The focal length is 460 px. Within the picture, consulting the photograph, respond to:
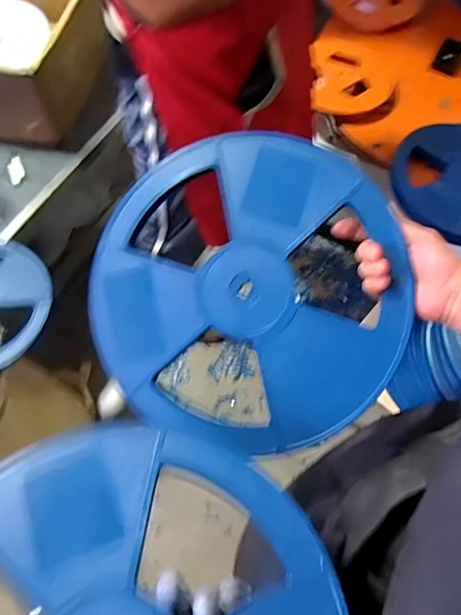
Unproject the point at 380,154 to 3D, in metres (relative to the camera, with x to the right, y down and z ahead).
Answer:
(0.358, -0.364, 1.063)

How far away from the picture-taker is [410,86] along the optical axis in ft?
3.646

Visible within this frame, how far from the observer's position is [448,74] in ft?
3.793

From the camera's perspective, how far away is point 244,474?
15.22 inches

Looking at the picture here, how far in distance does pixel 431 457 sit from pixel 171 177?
0.378m

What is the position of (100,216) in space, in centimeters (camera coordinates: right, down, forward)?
(-42.8, -30.1, 152.2)

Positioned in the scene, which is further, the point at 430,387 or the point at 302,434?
the point at 430,387

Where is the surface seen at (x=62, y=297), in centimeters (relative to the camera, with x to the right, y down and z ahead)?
(-54.8, -3.3, 152.8)

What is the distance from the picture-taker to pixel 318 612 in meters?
0.336

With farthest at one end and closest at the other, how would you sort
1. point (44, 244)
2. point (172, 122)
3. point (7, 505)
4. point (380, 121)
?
point (44, 244), point (380, 121), point (172, 122), point (7, 505)

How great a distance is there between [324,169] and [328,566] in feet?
1.156

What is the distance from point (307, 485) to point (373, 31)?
1195 millimetres

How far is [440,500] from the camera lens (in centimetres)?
31.3

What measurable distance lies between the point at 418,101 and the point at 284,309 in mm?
926

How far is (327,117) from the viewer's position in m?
1.077

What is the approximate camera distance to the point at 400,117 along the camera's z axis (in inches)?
42.94

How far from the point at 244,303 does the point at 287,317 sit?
0.045 m

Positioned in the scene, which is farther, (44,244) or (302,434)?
(44,244)

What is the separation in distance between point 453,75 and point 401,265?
995mm

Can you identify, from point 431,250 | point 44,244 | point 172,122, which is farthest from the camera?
point 44,244

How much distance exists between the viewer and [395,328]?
0.437 meters

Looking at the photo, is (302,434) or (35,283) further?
(35,283)

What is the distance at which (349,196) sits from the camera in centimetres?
45.6
